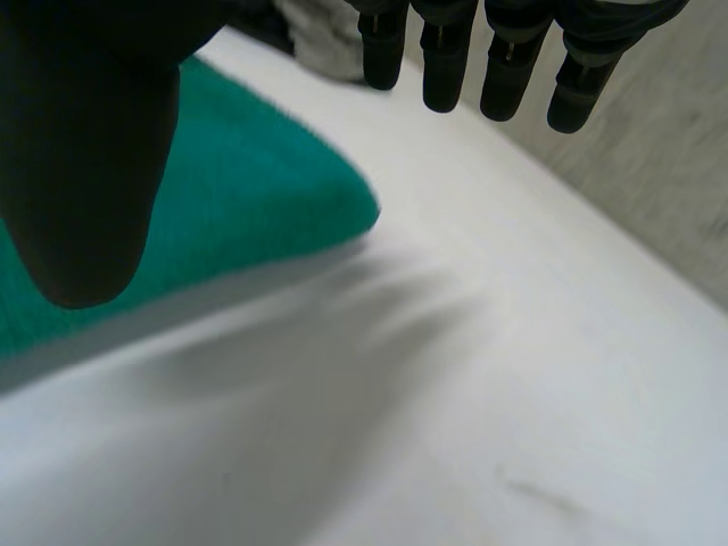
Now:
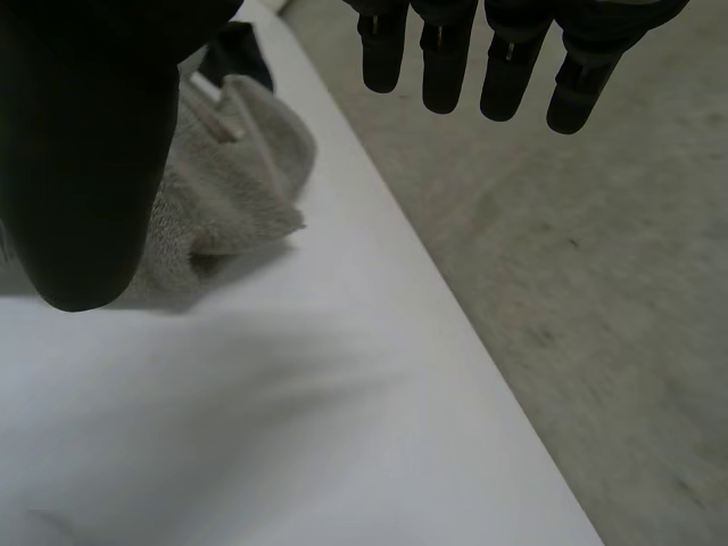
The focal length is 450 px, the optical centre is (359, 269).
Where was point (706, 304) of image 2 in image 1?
out of view
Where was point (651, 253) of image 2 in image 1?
out of view
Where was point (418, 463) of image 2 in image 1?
[687, 376]
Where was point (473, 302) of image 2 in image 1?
[627, 215]
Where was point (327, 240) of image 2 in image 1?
[499, 195]
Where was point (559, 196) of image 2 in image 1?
[703, 78]
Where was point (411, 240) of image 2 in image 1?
[543, 173]
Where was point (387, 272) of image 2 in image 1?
[552, 209]
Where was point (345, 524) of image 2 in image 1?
[680, 443]
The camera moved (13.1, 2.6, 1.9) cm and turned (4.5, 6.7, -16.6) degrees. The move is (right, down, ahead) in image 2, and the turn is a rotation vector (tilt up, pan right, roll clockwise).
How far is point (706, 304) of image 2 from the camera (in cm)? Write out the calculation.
In image 1: out of view, so can't triangulate
Depth by eye ≈ 46.6 cm
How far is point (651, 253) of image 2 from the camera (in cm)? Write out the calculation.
In image 1: out of view, so can't triangulate
Depth by eye ≈ 49.9 cm
